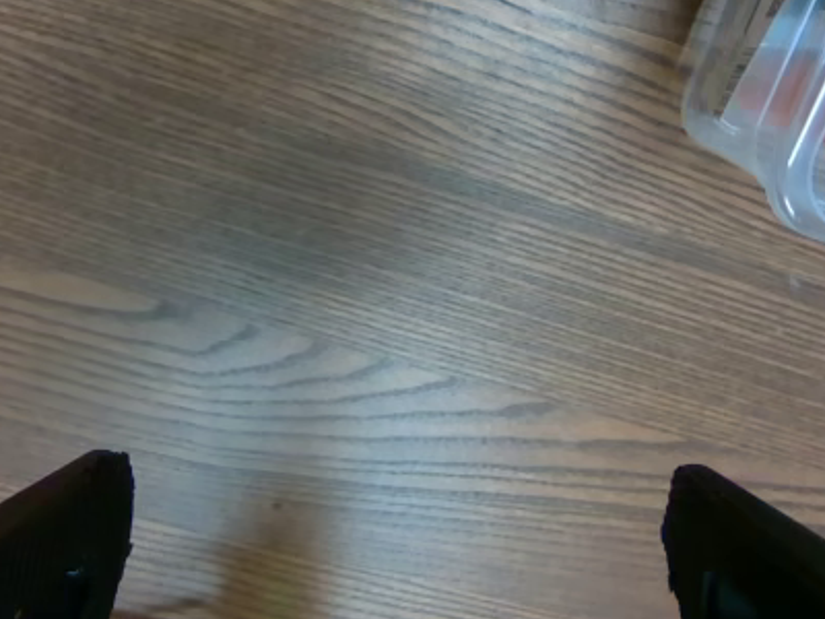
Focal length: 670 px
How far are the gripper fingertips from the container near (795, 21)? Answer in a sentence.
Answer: From the end effector fingertips to the container near (795, 21) it is 17.8 cm.
